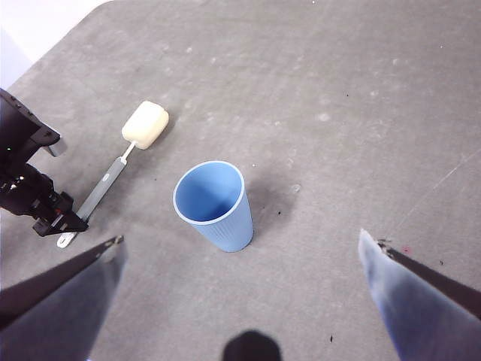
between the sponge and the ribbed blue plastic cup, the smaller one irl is the sponge.
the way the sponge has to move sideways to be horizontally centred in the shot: right.
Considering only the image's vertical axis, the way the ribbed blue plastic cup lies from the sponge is down.
